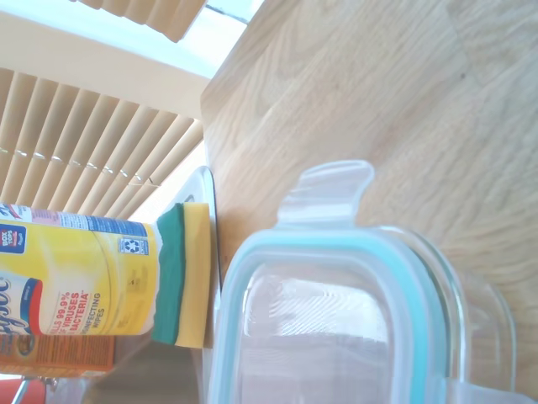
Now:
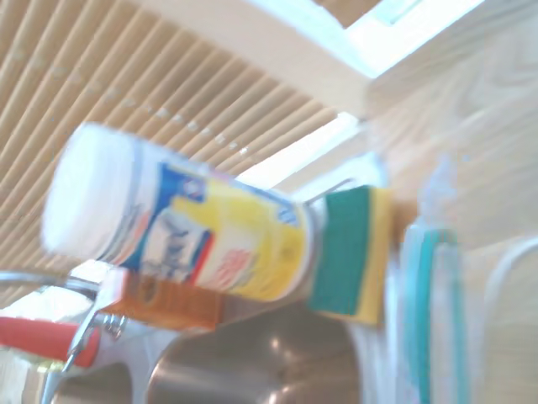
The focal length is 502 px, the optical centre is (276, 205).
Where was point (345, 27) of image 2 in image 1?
[177, 39]
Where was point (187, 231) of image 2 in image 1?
[8, 285]
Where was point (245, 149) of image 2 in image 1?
[137, 175]
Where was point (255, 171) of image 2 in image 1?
[158, 195]
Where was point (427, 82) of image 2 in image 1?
[237, 84]
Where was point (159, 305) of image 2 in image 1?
[38, 356]
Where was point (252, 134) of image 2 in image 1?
[138, 160]
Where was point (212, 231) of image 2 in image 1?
[36, 280]
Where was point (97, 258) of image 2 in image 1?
out of view
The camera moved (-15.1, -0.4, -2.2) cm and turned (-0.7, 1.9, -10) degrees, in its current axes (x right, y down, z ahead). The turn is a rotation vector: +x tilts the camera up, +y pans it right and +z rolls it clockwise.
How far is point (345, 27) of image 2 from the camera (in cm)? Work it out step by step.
Match in image 1: (177, 39)
Lens distortion: small
Without the rotation = (177, 39) rotated by (0.7, -1.9, 10) degrees = (190, 15)
Shift in x = 190 - 345 = -155 px
Pixels from centre = 190 - 276 = -86 px
Depth = (focal length * move right - pixels from centre * move ahead) / shift = (502 * (-15.1) - (-86) * (-2.2)) / (-155) = (-7580.2 - 189.2) / (-155) = -7769.4 / (-155) = 50.1 cm
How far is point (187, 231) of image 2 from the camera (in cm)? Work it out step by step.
Match in image 1: (8, 285)
Lens distortion: small
Without the rotation = (8, 285) rotated by (0.7, -1.9, 10) degrees = (-23, 230)
Shift in x = -23 - 187 = -210 px
Pixels from centre = -23 - 276 = -299 px
Depth = (focal length * move right - pixels from centre * move ahead) / shift = (502 * (-15.1) - (-299) * (-2.2)) / (-210) = (-7580.2 - 657.8) / (-210) = -8238 / (-210) = 39.2 cm
